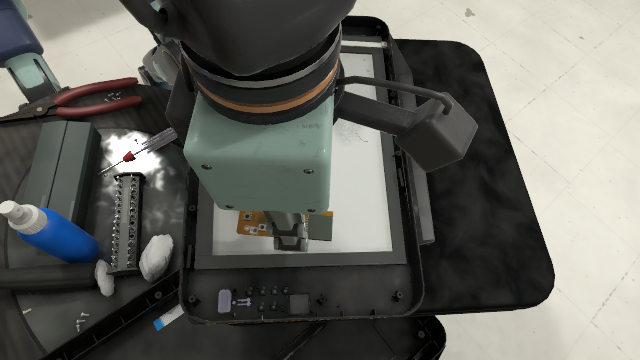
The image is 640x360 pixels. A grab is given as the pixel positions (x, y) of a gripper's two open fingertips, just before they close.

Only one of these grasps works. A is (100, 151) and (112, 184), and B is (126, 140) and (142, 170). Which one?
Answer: B

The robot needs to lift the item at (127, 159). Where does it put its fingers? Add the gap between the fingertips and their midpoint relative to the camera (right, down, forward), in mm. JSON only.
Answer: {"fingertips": [[137, 140], [138, 170]], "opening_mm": 53, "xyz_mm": [-278, -38, 558]}

